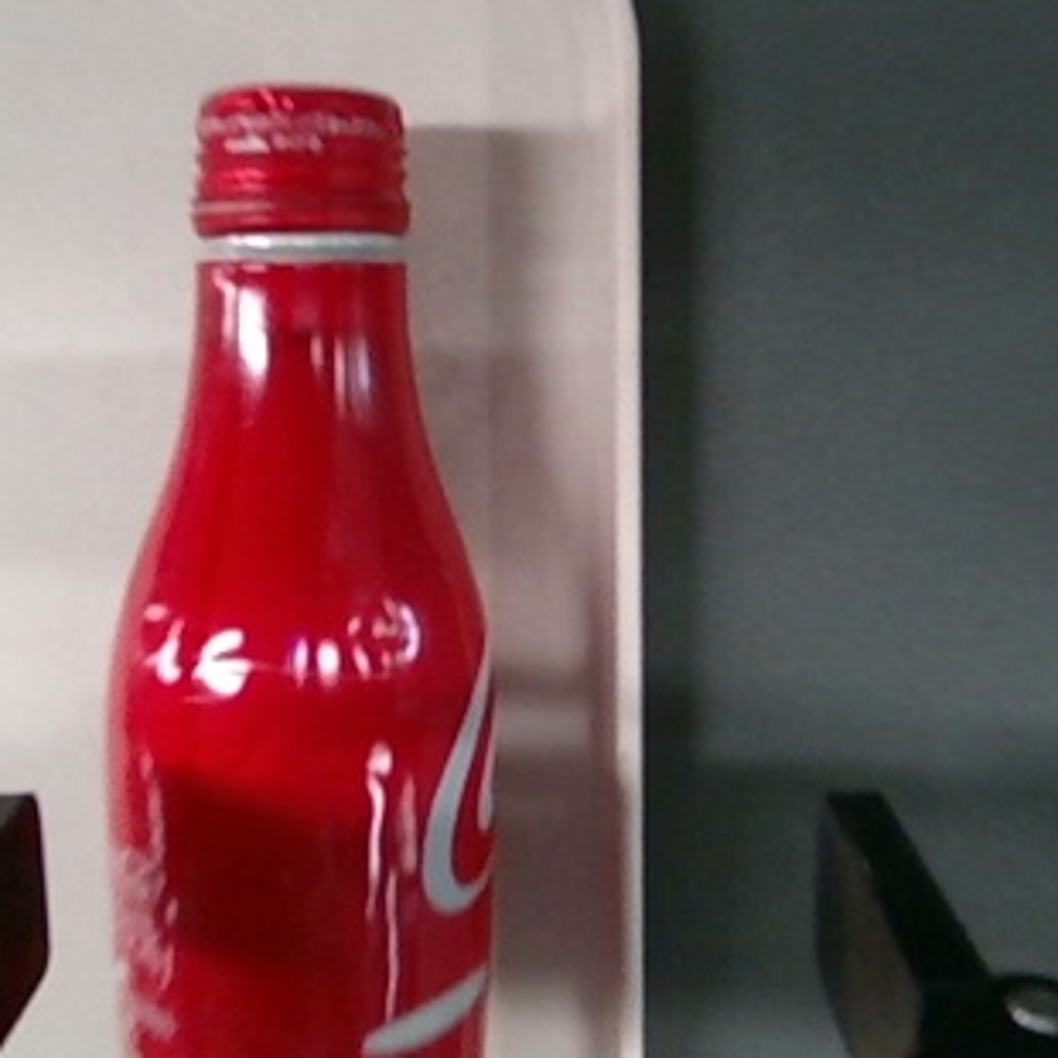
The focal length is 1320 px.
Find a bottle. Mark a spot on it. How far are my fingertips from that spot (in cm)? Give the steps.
Where the fingertips would meet: pixel (417, 819), depth ≈ 15.5 cm
Bottle: pixel (298, 708), depth ≈ 15.4 cm
Ahead = object depth − fingertip depth = 15.4 − 15.5 = -0.1 cm
Right of the fingertips ≈ -1.4 cm
Down from the fingertips ≈ -1.3 cm
Straight-line distance = √(ahead² + right² + down²) = √((-0.1)² + (-1.4)² + (-1.3)²) = 1.9 cm
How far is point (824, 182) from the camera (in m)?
0.193
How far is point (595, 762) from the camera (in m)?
0.202
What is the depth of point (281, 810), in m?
0.154
